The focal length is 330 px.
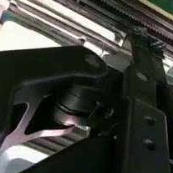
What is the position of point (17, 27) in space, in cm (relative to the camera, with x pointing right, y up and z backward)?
(-3.3, 2.8, -16.2)

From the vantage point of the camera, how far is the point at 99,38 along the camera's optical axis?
0.530ft

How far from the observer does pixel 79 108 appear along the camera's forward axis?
0.371 ft

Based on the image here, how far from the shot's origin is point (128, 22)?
152mm

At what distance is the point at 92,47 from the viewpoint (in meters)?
0.165

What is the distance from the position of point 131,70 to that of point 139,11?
1.48 inches

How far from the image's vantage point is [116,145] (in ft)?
0.277

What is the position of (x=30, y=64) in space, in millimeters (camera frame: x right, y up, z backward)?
(-16, 6, -97)

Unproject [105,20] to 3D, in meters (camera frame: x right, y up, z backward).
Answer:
(0.009, 0.031, -0.154)

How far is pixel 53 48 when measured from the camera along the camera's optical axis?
0.111 m

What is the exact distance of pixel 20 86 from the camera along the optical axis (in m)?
0.088

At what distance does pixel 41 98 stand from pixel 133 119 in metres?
0.029

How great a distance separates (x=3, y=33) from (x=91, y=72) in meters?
0.074

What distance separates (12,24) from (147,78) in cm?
7.4

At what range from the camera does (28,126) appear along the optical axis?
0.105 meters

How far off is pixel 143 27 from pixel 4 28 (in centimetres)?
6.7

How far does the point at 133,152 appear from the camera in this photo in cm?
7.6
